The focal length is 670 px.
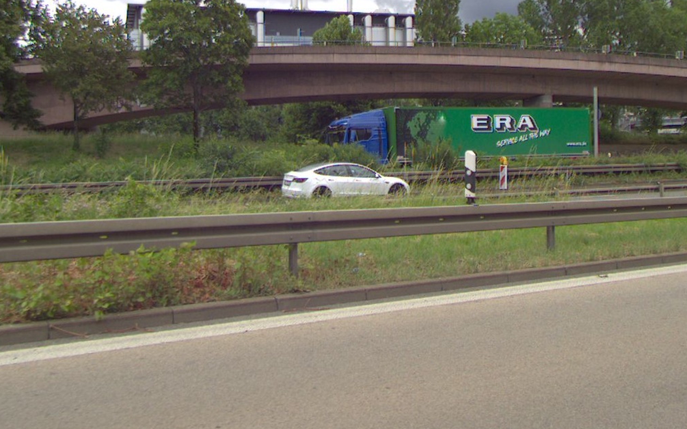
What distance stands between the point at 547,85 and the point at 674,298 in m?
48.0

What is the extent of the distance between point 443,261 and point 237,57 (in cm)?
3576

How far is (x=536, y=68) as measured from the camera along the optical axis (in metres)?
51.7

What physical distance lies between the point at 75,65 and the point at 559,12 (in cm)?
4921

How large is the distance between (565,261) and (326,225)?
3.27 m

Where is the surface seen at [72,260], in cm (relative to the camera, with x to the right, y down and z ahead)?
(-286, 47, 700)

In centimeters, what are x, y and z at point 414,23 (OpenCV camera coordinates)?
(698, -1815, 6572)

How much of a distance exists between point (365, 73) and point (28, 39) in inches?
932

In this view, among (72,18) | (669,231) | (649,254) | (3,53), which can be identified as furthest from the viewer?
(72,18)

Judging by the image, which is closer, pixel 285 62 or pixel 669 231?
pixel 669 231

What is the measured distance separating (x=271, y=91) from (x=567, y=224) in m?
41.4

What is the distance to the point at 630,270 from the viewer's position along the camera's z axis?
8494 mm

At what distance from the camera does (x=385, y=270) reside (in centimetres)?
730

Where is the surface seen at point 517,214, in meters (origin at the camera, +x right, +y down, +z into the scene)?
(2.19, -0.02, 8.81)

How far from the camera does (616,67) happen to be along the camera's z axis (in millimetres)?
52139

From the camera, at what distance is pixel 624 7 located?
6879 cm

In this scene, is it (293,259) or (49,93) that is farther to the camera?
(49,93)

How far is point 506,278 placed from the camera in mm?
7707

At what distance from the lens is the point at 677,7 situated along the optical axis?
69313 mm

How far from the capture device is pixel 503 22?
6681cm

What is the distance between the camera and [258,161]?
990 inches

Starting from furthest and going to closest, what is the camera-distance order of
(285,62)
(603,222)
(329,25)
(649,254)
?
(329,25), (285,62), (603,222), (649,254)

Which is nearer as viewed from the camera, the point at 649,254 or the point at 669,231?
the point at 649,254
